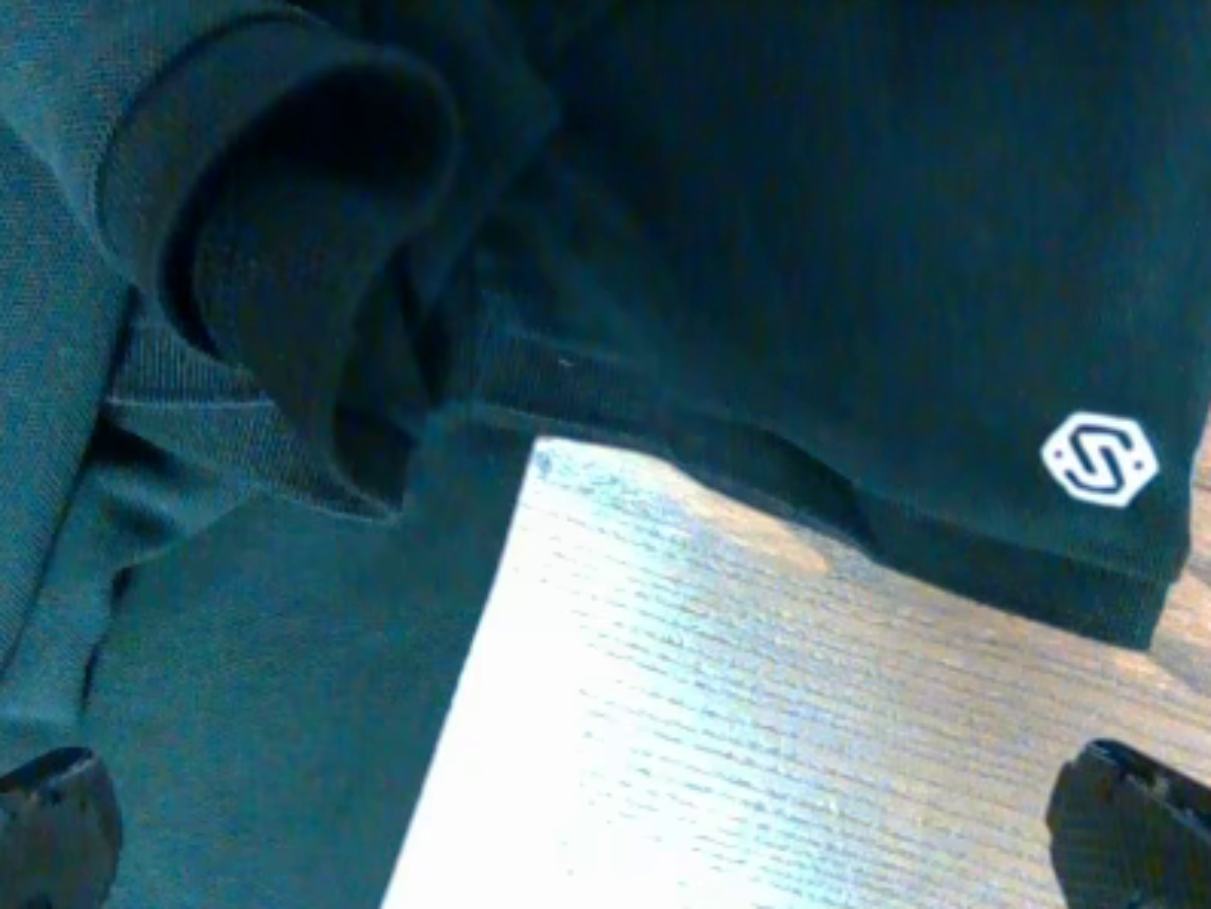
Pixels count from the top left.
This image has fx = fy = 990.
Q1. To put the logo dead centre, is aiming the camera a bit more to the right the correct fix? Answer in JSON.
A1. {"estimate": "yes"}

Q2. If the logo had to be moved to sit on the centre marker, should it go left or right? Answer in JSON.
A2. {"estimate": "left"}

